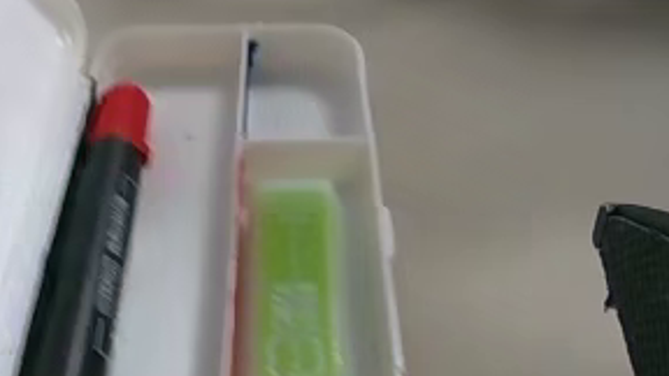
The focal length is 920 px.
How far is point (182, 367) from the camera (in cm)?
22.1
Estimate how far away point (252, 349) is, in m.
0.21
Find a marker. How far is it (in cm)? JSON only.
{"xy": [66, 367], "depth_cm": 19.8}
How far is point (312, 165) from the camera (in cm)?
26.0
